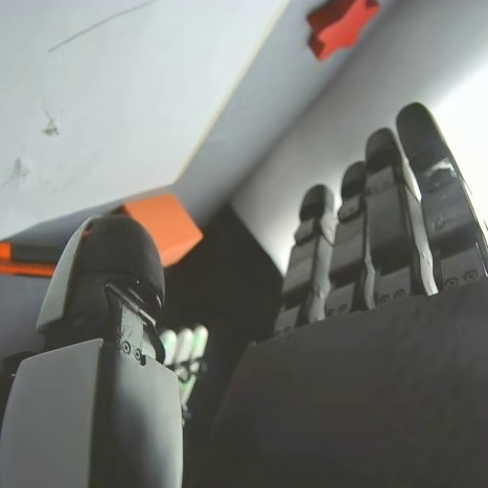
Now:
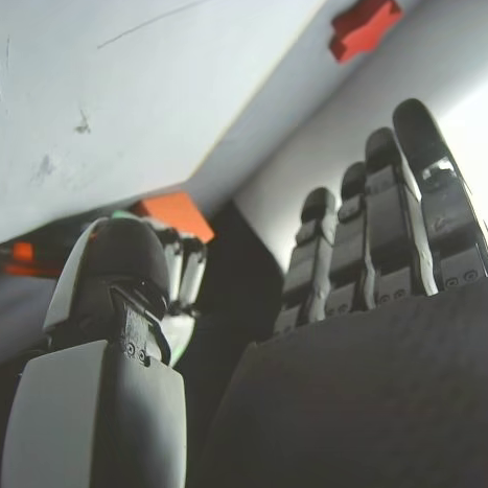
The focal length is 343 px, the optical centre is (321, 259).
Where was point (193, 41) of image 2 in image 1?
[154, 40]
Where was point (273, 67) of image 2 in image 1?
[248, 65]
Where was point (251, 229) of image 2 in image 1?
[248, 231]
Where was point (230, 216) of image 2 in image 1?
[226, 219]
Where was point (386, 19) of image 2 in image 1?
[362, 13]
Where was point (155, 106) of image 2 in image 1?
[124, 107]
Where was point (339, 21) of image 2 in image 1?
[313, 17]
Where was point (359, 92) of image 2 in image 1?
[347, 90]
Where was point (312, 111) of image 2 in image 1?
[302, 110]
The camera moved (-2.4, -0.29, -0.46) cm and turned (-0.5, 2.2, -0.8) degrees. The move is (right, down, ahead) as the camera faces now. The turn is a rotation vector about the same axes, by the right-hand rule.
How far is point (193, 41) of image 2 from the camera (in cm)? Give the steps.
In image 1: (154, 40)
Lens distortion: small
Without the rotation = (154, 40) rotated by (0.5, -2.2, 0.8) degrees = (140, 29)
Shift in x = 140 - 193 = -53 px
Pixels from centre = 140 - 321 = -181 px
Depth = (focal length · move right - pixels from centre · move ahead) / shift = (343 · (-2.4) - (-181) · (-0.46)) / (-53) = (-823.2 - 83.26) / (-53) = -906.46 / (-53) = 17.1 cm
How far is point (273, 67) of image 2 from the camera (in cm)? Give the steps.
In image 1: (248, 65)
Lens distortion: small
Without the rotation = (248, 65) rotated by (0.5, -2.2, 0.8) degrees = (236, 58)
Shift in x = 236 - 273 = -37 px
Pixels from centre = 236 - 321 = -85 px
Depth = (focal length · move right - pixels from centre · move ahead) / shift = (343 · (-2.4) - (-85) · (-0.46)) / (-37) = (-823.2 - 39.1) / (-37) = -862.3 / (-37) = 23.3 cm
